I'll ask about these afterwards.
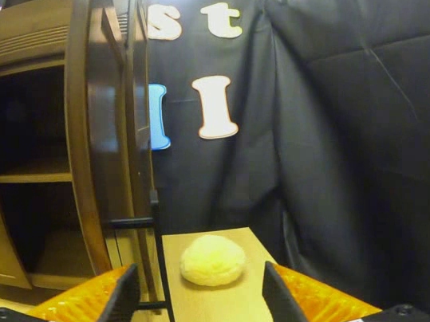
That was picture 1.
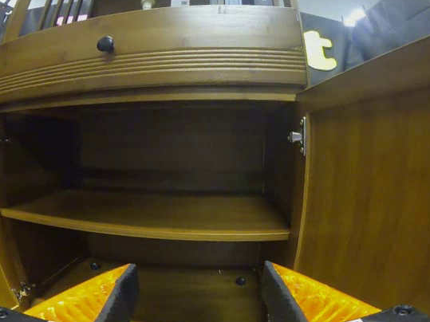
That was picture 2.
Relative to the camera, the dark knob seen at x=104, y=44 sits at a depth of 0.311 m.
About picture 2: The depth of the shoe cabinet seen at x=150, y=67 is 0.329 m.
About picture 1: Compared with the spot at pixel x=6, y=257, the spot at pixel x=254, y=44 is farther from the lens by 0.918 m.
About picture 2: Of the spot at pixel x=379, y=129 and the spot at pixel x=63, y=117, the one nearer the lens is the spot at pixel x=379, y=129.
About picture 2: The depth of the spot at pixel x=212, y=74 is 0.328 m.
